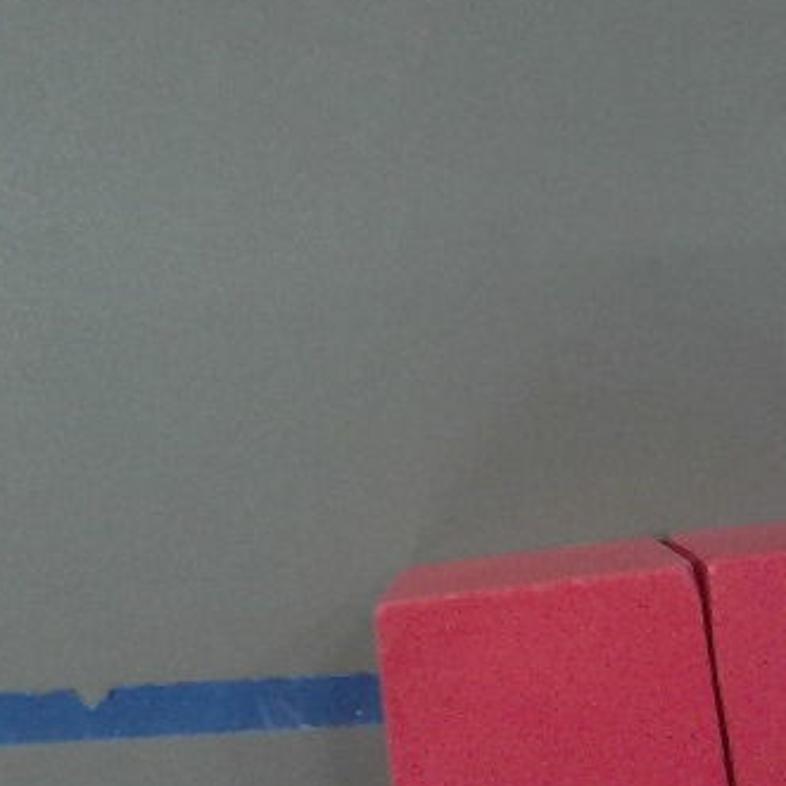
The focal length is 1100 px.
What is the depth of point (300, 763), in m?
0.213
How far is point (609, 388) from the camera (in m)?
0.218
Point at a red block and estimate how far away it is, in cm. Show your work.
Position in the image: (549, 699)
Endpoints: (391, 750), (714, 714)
Size in pixels = sqrt((714 - 391)^2 + (750 - 714)^2) = 325 px
Real size: about 4.9 cm
Distance from the camera = focal length * real size / size in pixels = 1100 * 4.9 / 325 = 16.6 cm
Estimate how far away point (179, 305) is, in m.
0.224
